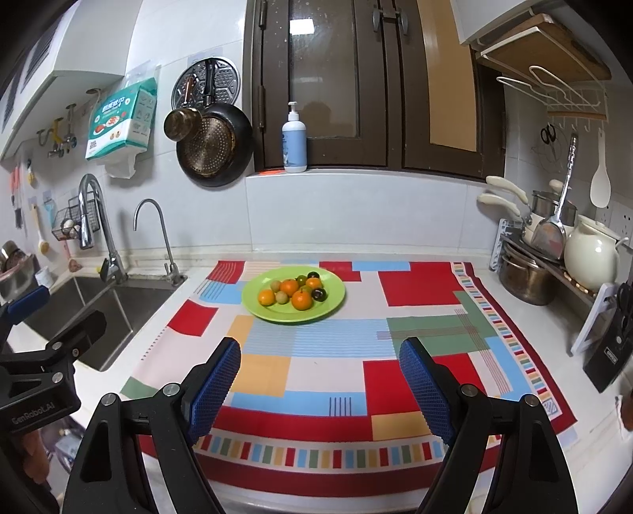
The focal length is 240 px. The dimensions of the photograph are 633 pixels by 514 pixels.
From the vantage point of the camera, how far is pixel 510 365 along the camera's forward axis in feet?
0.987

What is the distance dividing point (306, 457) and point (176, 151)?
0.735 metres

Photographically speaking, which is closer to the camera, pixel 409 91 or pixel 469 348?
pixel 469 348

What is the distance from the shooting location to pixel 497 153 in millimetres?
531

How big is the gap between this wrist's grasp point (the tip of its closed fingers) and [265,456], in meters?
0.206

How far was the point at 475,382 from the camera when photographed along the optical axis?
290 mm

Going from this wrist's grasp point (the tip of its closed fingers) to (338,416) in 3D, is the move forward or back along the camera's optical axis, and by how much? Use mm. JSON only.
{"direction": "forward", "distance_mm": 140}

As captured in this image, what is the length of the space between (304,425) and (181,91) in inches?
31.07

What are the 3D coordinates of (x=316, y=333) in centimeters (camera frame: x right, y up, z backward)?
(-0.6, -10.7, -41.9)

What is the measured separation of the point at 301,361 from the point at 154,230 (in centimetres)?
63.8

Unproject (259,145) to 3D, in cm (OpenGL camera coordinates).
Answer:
(-16.4, 34.4, -58.5)

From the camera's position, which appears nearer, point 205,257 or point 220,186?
point 220,186

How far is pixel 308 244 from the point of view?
2.113 feet

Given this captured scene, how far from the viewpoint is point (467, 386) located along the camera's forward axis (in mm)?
70

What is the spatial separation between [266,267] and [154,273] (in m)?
0.392

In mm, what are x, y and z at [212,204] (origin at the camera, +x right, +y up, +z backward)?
(-293, 185, -602)

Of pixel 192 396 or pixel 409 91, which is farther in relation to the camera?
pixel 409 91

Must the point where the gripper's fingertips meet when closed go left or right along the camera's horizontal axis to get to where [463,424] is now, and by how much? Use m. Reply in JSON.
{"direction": "right", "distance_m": 0.043}

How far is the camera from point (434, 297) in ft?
1.654

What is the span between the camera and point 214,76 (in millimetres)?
429

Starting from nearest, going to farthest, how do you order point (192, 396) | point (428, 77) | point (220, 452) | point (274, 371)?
point (192, 396)
point (220, 452)
point (274, 371)
point (428, 77)

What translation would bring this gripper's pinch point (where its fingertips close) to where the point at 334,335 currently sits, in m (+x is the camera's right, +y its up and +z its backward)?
(0.024, -0.073, -0.282)

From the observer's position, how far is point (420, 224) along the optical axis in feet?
1.959

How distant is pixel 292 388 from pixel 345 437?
0.103 metres

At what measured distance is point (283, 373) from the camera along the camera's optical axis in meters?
0.336

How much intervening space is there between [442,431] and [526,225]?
2.127 feet

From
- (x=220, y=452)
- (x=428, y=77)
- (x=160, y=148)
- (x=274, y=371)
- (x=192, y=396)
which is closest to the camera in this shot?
(x=192, y=396)
